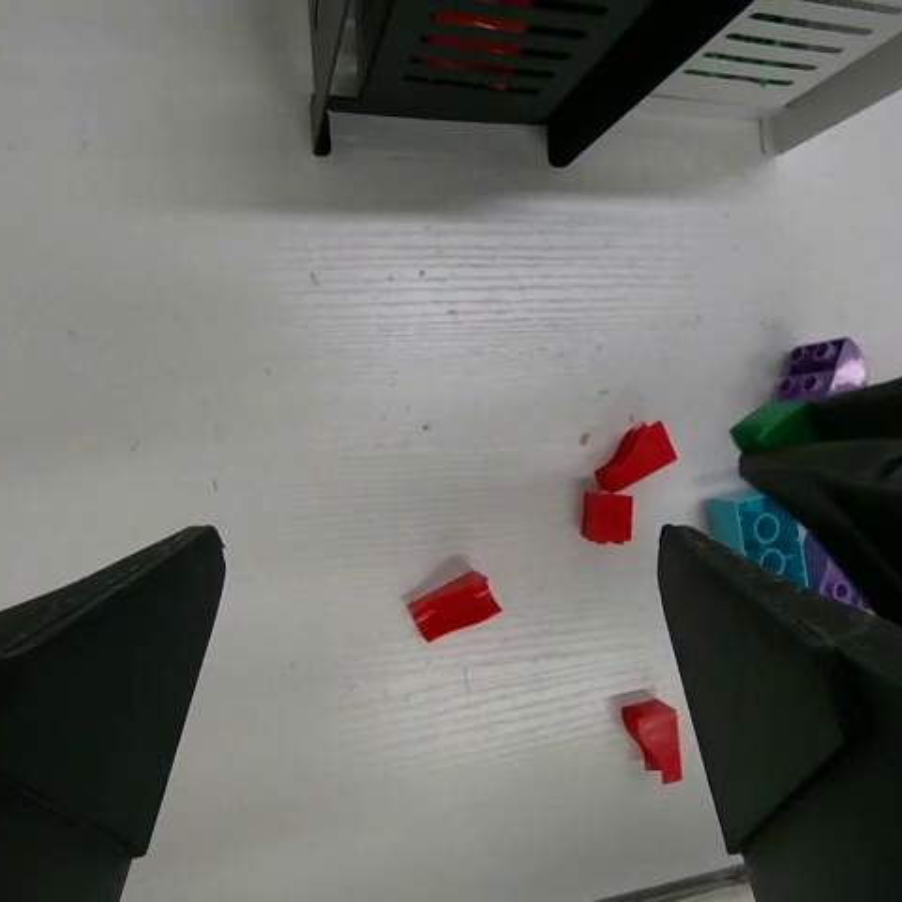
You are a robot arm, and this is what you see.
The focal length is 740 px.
Ranking the objects by how close they appear to the image's bottom edge, closest first, does the small green brick at (778, 427) rank above the red lego at (465, 602)?
[A] yes
[B] no

[B]

Would pushing the red lego at (465, 602) to the right, as seen from the camera, move it toward the small green brick at (778, 427)?
[A] yes
[B] no

[A]

For an observer opposite the camera and looking at it, does the red lego at (465, 602) appear to the left of the small green brick at (778, 427)?
[A] no
[B] yes

[A]

